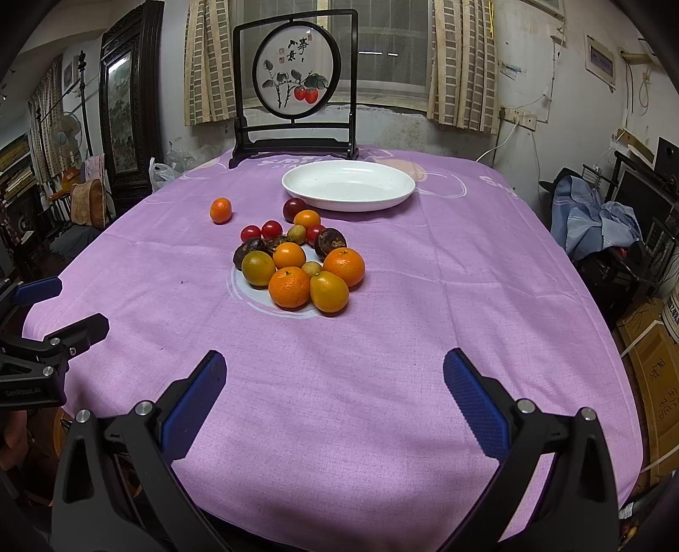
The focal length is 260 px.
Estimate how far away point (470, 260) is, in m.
0.32
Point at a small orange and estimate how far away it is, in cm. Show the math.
Pixel: (288, 254)
Edge pixels: (272, 255), (305, 254)
Size in the image = √((305 - 272)² + (255 - 254)²) = 33 px
True size ≈ 3.7 cm
Depth = focal length · true size / size in the image = 260 · 3.7 / 33 = 29.2 cm
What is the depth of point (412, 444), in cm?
15.2
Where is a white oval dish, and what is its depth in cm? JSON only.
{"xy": [350, 187], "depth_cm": 50.6}
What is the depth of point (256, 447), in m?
0.15
